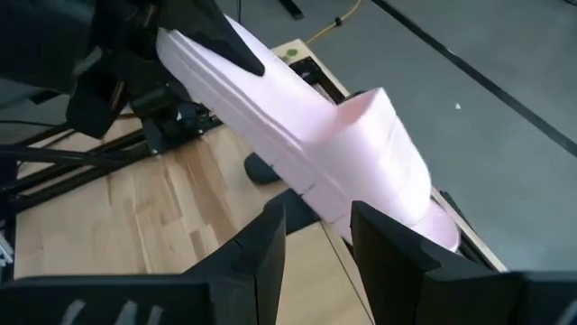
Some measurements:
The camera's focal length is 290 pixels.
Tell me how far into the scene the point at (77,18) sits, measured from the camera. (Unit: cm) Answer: 16
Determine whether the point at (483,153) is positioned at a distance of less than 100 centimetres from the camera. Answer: no
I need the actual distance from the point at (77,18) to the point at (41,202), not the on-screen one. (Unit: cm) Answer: 65
